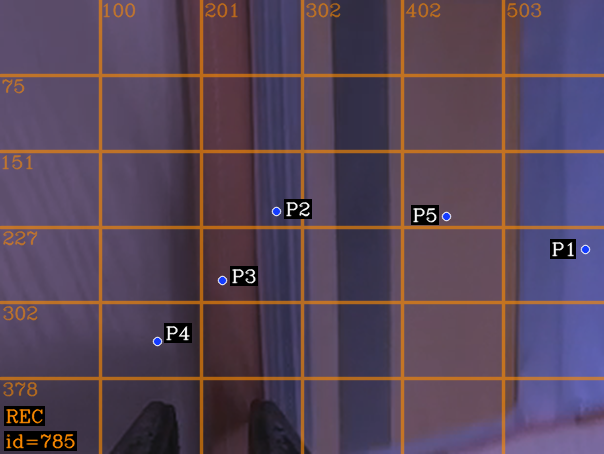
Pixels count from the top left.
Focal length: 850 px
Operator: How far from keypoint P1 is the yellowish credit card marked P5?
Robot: 4.4 cm
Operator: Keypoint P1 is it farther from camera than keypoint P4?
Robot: yes
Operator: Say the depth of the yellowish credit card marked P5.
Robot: 17.0 cm
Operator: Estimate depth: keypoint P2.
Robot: 15.0 cm
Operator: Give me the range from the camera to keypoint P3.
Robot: 14.8 cm
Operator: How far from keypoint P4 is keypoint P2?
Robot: 3.1 cm
